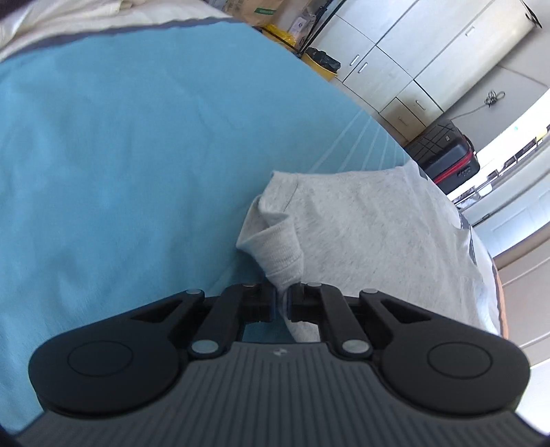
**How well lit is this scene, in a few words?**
Fairly bright and evenly lit

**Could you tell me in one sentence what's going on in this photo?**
A black two-fingered gripper is at the edge of a pale grey piece of fabric, bunched up near its fingertips, on a blue-covered surface in a room with white cabinets.

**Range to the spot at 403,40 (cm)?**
121.8 cm

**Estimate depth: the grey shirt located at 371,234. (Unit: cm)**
22.3 cm

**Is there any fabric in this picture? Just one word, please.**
Yes

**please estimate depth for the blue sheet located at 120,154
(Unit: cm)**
16.5 cm

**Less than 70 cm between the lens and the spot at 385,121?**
Nope

